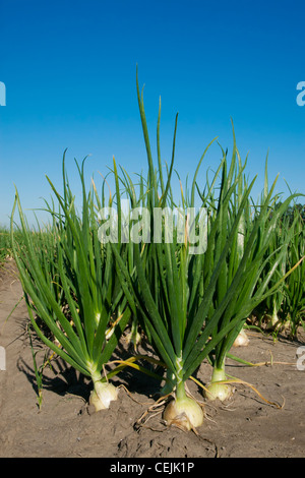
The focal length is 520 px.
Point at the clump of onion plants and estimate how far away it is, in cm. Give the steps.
Position in the image: (185, 274)
Endpoints: (176, 118), (185, 426)
Size in the image = sqrt((185 - 176)^2 + (426 - 118)^2) = 308 px
Real size: about 60.6 cm
Distance from the camera = focal length * real size / size in the image = 520 * 60.6 / 308 = 102.3 cm
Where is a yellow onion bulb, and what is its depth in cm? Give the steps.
Position in the image: (184, 414)
Endpoints: (164, 411), (203, 416)
Size in the image = sqrt((203 - 164)^2 + (416 - 411)^2) = 39 px
Real size: about 7.9 cm
Distance from the camera = focal length * real size / size in the image = 520 * 7.9 / 39 = 105.3 cm
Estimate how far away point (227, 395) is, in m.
1.168
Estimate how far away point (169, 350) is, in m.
0.999
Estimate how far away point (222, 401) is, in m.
1.154
